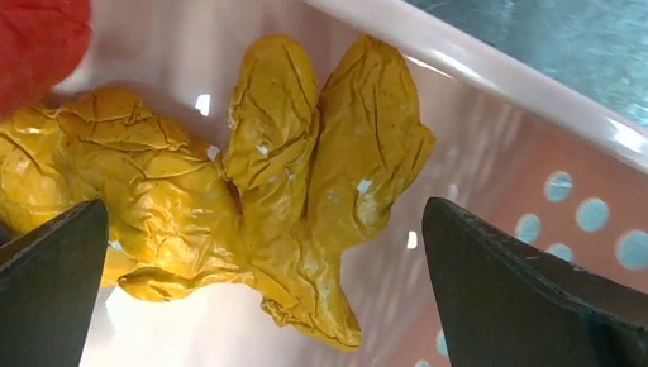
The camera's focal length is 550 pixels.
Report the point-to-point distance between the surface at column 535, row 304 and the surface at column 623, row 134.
1.1 inches
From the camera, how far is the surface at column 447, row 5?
6.1 inches
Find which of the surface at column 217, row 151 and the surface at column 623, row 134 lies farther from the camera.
the surface at column 217, row 151
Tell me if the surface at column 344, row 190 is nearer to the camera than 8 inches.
yes
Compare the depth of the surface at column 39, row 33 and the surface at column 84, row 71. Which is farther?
the surface at column 84, row 71
